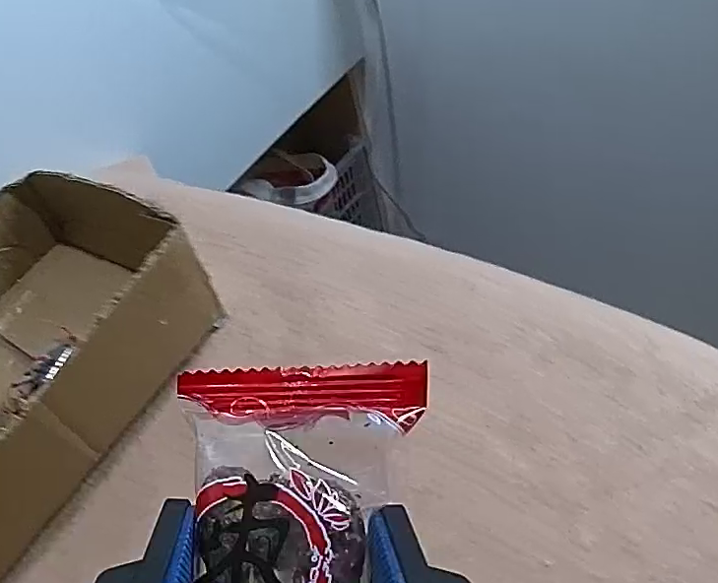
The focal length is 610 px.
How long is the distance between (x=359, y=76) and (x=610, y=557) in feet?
2.281

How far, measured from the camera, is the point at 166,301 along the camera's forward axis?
26.3 centimetres

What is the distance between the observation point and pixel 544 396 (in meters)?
0.242

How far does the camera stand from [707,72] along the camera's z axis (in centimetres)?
51.2

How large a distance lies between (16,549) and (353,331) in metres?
0.186

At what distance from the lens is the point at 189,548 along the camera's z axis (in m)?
0.102

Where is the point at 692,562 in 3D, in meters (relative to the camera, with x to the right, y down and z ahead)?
(0.128, 0.094, 0.184)

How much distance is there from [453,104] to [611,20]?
24.6cm

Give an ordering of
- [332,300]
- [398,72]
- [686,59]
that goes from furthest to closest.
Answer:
1. [398,72]
2. [686,59]
3. [332,300]

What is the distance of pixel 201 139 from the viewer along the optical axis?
1.828ft

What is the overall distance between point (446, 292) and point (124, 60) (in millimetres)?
344

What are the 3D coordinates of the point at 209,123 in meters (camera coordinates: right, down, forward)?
(-0.140, -0.165, 0.560)

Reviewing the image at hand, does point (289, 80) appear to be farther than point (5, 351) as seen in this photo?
Yes

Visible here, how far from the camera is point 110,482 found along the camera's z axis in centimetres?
24.9

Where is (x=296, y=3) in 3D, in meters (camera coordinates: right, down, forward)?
(-0.059, -0.320, 0.616)

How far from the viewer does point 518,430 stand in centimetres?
23.5

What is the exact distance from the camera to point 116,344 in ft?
0.788

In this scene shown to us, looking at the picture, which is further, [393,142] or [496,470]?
[393,142]

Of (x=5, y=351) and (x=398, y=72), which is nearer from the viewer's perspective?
(x=5, y=351)

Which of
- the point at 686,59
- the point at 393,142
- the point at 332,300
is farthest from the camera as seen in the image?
the point at 393,142

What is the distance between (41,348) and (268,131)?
39.8 centimetres

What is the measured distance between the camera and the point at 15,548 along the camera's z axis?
8.66 inches

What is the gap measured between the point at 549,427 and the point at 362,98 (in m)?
0.652
